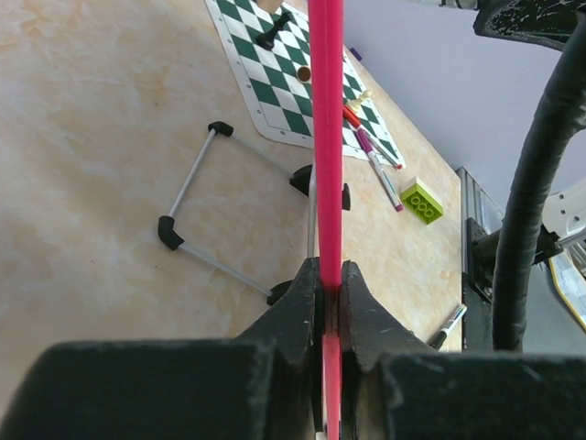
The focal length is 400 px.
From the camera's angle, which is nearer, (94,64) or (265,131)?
(94,64)

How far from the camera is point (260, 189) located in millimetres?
387

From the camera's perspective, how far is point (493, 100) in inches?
31.77

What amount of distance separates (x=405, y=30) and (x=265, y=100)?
1.571ft

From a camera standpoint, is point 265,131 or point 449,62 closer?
point 265,131

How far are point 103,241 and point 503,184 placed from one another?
0.90m

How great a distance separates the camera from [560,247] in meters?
0.57

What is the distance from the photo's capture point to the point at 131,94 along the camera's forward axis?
34.2cm

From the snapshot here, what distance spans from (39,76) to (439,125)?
782 mm

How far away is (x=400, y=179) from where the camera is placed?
0.62 meters

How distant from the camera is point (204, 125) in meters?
0.38

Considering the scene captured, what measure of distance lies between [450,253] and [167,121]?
0.46m

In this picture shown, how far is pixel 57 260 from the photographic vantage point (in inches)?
9.37

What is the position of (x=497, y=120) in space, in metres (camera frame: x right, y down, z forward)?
(0.449, -0.218, 0.826)

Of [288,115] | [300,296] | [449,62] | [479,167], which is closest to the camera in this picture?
[300,296]

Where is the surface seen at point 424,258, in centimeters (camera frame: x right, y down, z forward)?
(18.4, 5.5, 53.9)

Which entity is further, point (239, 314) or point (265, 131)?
point (265, 131)

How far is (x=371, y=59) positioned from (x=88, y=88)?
66.9 centimetres

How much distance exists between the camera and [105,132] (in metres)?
0.30

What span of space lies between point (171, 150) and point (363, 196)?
26.7 centimetres

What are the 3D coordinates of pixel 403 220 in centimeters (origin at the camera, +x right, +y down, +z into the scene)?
(15.9, 0.1, 55.7)

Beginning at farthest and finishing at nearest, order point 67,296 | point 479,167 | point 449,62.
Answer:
point 479,167 > point 449,62 > point 67,296

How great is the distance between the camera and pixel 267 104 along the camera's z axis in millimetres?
476
